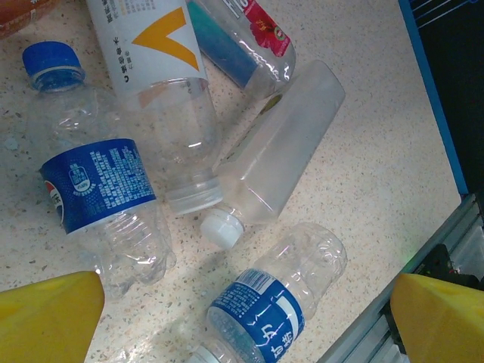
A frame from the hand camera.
Judging by the image, how wide do you think the white bottle near (261, 172) is? Reply in plain English.
The real width of the white bottle near (261, 172) is roughly 5.9 centimeters.
What depth would a depth sensor at the camera report for the blue-capped bottle near (93, 173)? Reply in plain English.
The blue-capped bottle near (93, 173) appears at a camera distance of 15.8 centimeters.
Guess the length of the blue-capped bottle near (93, 173). Reply in plain English.
The estimate for the length of the blue-capped bottle near (93, 173) is 15.1 centimeters.
